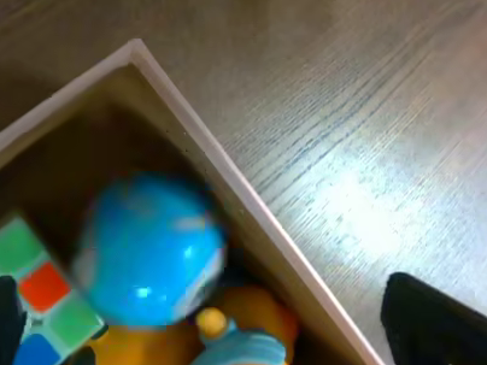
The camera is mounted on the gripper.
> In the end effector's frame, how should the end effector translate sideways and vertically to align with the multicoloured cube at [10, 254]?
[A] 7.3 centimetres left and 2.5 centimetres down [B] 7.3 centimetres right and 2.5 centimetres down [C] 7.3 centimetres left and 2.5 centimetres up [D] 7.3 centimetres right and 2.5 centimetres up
A
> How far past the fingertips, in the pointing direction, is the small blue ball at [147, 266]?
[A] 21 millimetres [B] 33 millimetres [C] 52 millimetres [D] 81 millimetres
C
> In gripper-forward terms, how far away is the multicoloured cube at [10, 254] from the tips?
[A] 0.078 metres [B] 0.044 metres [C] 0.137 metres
B
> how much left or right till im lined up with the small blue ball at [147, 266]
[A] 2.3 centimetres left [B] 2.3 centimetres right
A
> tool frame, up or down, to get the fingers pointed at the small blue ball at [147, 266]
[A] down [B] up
A
